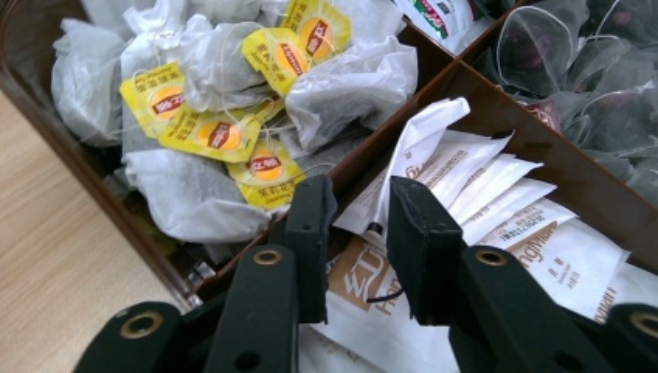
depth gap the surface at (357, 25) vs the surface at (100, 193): 4.6 cm
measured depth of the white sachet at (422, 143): 12.9 cm
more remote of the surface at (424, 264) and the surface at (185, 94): the surface at (185, 94)
